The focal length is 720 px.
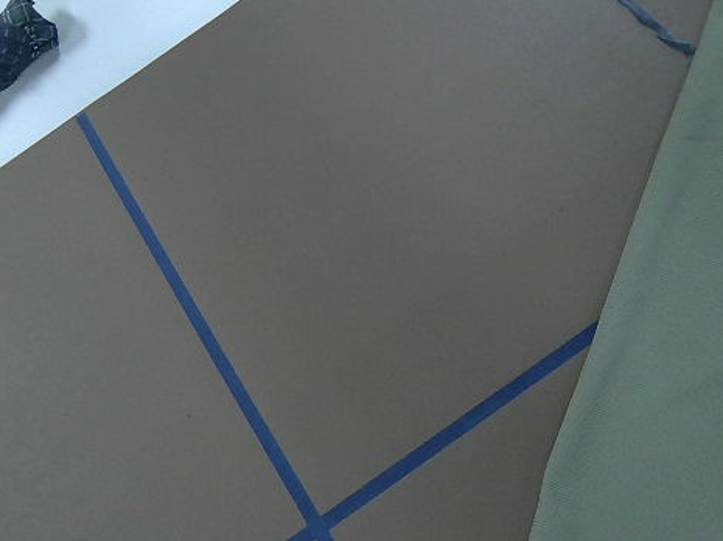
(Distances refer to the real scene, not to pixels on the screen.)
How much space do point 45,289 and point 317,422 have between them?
250 mm

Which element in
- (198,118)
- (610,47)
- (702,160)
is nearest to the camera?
(702,160)

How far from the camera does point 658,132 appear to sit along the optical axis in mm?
516

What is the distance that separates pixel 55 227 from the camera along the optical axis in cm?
58.3

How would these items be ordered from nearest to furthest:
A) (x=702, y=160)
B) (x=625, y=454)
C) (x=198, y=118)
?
(x=625, y=454), (x=702, y=160), (x=198, y=118)

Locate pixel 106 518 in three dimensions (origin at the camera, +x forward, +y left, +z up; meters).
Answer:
(0.499, 0.177, -0.172)

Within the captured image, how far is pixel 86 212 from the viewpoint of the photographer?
0.583 metres

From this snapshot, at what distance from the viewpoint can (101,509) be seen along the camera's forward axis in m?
0.501

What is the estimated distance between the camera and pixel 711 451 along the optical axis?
444 millimetres

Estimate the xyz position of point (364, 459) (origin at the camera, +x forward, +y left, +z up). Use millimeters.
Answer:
(481, -2, -124)

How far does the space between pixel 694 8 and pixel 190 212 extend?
0.409 meters

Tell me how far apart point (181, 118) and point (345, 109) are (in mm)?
141

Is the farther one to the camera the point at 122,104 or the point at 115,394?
the point at 122,104

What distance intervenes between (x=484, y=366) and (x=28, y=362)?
343 millimetres

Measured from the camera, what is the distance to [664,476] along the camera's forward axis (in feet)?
1.459

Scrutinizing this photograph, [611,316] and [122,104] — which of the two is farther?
[122,104]

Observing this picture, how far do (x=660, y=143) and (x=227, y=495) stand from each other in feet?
1.259

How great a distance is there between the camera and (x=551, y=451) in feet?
1.508

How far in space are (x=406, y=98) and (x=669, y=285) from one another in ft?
0.763

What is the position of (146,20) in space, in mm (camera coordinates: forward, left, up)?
(762, 231, 270)

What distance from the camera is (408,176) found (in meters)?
0.541

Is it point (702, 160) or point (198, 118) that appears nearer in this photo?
point (702, 160)

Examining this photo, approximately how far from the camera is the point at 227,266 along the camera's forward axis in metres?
0.544
